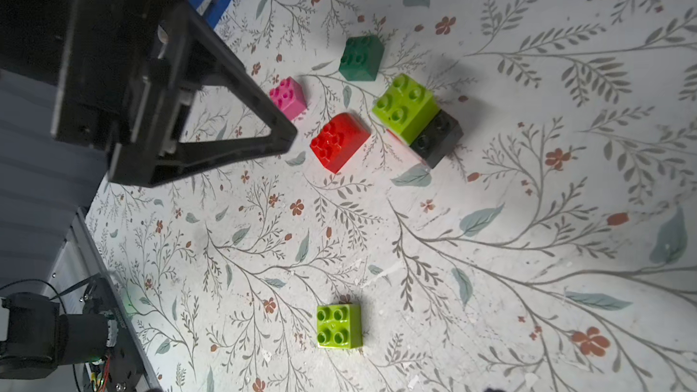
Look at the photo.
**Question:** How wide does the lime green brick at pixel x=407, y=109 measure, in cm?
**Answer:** about 3.5 centimeters

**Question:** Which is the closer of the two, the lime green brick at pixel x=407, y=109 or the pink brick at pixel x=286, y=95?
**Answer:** the lime green brick

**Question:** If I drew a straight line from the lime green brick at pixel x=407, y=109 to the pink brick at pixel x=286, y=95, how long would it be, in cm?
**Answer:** about 17.3 centimeters

